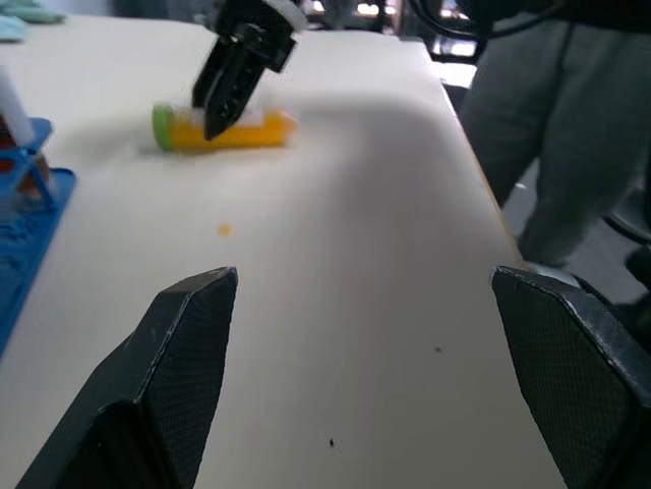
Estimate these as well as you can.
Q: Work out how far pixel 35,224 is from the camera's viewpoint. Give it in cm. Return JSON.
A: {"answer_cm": 23.3}
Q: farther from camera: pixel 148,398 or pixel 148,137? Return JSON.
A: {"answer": "pixel 148,137"}
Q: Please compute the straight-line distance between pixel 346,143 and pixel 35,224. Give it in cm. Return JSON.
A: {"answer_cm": 23.0}
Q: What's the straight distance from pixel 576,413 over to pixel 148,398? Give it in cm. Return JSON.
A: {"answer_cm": 7.0}
